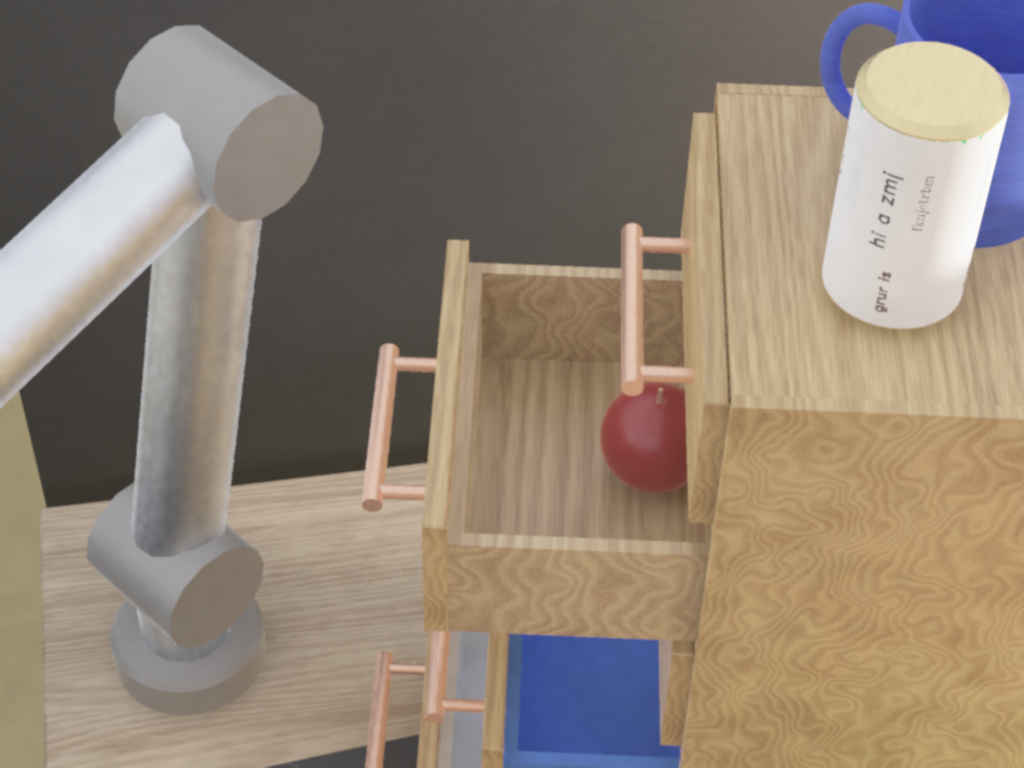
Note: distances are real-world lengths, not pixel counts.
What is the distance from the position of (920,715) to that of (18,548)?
1.55 metres

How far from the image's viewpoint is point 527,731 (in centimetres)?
124.5

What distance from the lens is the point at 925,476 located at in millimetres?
934

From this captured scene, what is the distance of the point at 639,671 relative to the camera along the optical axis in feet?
4.19

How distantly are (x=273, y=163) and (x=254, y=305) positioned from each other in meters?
0.41

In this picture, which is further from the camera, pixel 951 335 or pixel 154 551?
pixel 154 551

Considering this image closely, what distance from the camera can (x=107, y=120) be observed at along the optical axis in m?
1.37

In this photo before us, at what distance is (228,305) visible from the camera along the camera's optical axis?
117.8cm

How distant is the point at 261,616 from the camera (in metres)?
1.40

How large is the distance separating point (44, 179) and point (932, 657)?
0.71 m

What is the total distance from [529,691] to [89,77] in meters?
0.50

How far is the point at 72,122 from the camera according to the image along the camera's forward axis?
53.85 inches

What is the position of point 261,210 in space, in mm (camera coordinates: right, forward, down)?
(-140, 1131, -97)

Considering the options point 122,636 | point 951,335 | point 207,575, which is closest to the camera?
point 951,335

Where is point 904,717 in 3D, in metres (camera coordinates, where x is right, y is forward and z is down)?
(0.209, 1.077, 0.178)

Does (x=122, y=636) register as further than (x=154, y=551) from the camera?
Yes

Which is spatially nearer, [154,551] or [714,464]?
[714,464]

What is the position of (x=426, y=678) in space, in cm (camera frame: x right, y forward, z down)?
(-5.4, 128.5, 18.7)

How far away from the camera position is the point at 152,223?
1087mm

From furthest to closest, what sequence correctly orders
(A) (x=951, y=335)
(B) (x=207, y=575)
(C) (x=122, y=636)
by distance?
(C) (x=122, y=636) > (B) (x=207, y=575) > (A) (x=951, y=335)

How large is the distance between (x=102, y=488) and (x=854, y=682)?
0.78 metres

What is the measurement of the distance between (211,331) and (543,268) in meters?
0.20

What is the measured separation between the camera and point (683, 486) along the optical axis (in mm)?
1126
